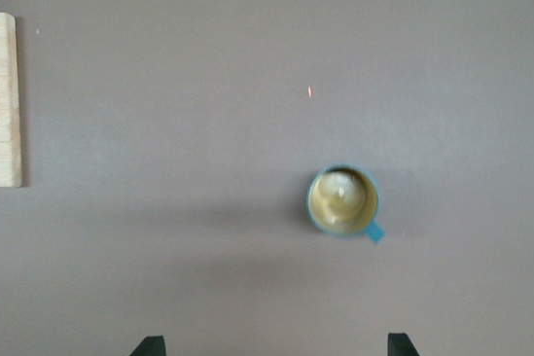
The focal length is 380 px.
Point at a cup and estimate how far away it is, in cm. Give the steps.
Position in the image: (343, 195)
Endpoints: (307, 193), (378, 206)
Apparent size = sqrt((378 - 307)^2 + (206 - 193)^2) = 72 px
Physical size ≈ 9.4 cm
Distance from the camera = focal length * physical size / apparent size = 380 * 9.4 / 72 = 49.6 cm
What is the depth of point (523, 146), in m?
0.493
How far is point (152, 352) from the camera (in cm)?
13.5
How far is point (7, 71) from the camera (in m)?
0.514
